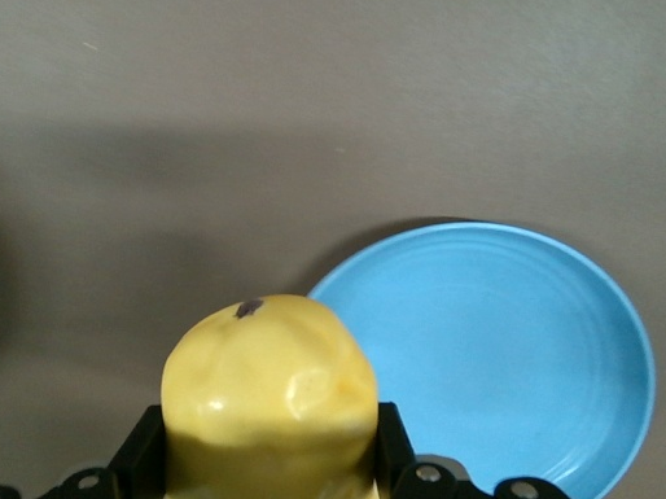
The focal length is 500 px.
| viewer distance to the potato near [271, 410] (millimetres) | 126 |
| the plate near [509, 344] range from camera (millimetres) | 279 |
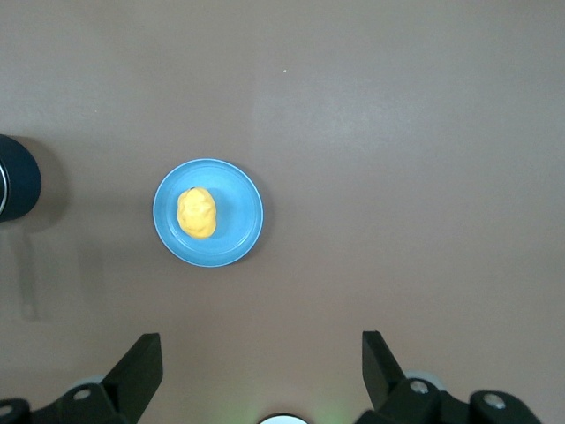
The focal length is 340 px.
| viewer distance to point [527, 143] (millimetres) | 612 |
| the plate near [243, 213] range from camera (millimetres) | 625 |
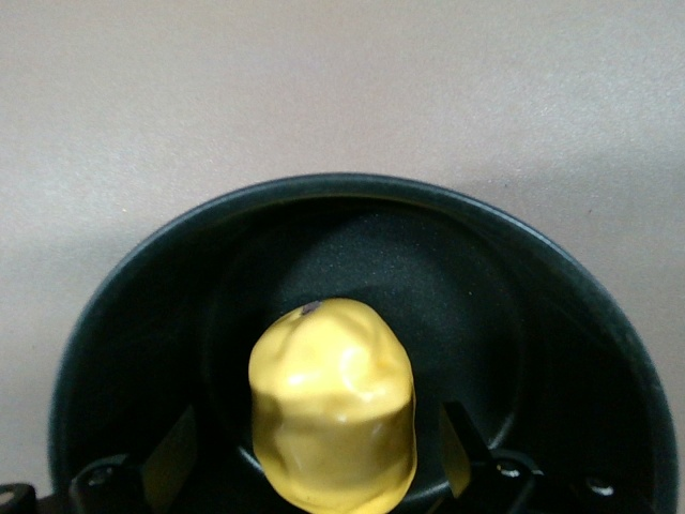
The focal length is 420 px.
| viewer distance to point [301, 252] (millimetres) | 186 |
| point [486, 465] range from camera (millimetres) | 106 |
